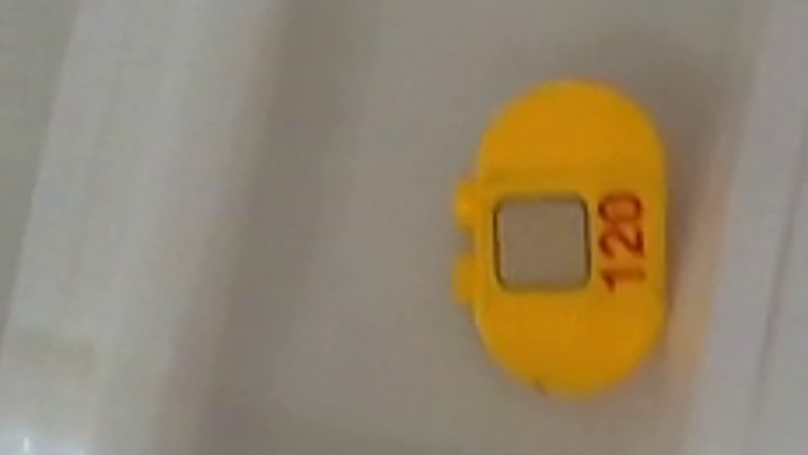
(1) How far into the scene is the yellow lego at column 564, row 208, counting from the camera?
Solution: 0.280 m
(2) What length does the yellow lego at column 564, row 208 have?
Solution: 0.064 m
(3) How much is the width of the yellow lego at column 564, row 208?
Solution: 0.039 m
